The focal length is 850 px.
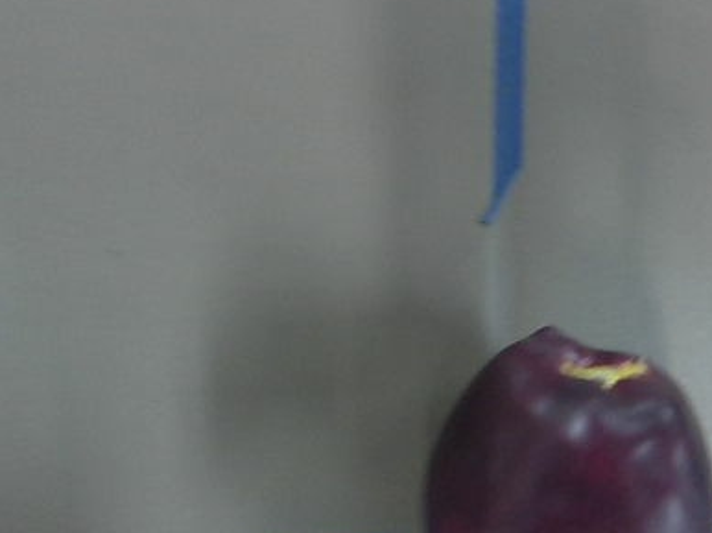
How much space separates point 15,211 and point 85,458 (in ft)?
0.242

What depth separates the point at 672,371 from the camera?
0.298 m

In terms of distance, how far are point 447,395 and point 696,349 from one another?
0.316 feet

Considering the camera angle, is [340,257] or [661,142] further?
[661,142]

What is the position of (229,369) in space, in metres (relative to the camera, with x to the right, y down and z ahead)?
(-0.038, 0.032, 0.263)

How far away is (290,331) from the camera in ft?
0.874

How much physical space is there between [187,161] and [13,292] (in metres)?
0.061

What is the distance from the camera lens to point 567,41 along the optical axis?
0.931ft

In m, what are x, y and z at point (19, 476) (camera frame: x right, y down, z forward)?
(-0.096, 0.060, 0.251)

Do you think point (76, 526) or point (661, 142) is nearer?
point (76, 526)

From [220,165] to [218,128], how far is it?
1.1cm

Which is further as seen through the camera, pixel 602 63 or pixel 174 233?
pixel 602 63

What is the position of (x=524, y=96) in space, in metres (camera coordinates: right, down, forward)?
(0.056, -0.056, 0.281)

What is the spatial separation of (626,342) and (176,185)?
160 millimetres

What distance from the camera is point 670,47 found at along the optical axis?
0.293 meters

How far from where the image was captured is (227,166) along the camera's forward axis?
26.0 cm

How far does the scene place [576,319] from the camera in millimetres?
289

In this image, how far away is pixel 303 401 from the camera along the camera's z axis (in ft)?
0.880

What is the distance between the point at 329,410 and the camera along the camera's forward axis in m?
0.270

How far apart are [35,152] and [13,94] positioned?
0.017 m

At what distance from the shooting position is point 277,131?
26.3cm
